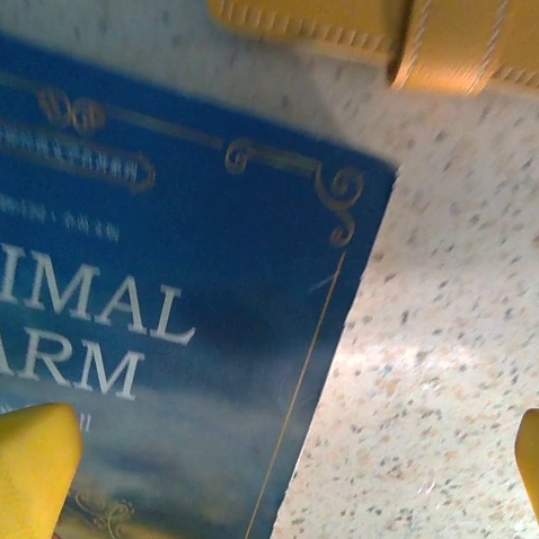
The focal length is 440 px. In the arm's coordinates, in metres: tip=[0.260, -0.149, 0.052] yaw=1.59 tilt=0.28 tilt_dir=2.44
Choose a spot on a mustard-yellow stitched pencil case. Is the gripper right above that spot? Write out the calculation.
Mustard-yellow stitched pencil case: at (438, 34)
Spot straight below the gripper: (281, 376)
Offset right in the picture ≈ 0.035 m
Offset up in the picture ≈ 0.082 m
Picture right, in the arm's axes = (cos(yaw), sin(yaw)) = (cos(1.59), sin(1.59)) = (-0.019, 1.000)
Picture up, in the arm's axes = (-sin(yaw), cos(yaw)) = (-1.000, -0.019)
Move = offset right × picture right + offset up × picture up = 0.035 × (-0.019, 1.000) + 0.082 × (-1.000, -0.019) = (-0.083, 0.033) m
Goal = tip + move = (0.260, -0.149) + (-0.083, 0.033) = (0.177, -0.116) m
Distance to move = √((-0.083)² + 0.033²) = 0.089 m
Lined up (within 0.02 m)? 0.089 ≥ 0.02, so no
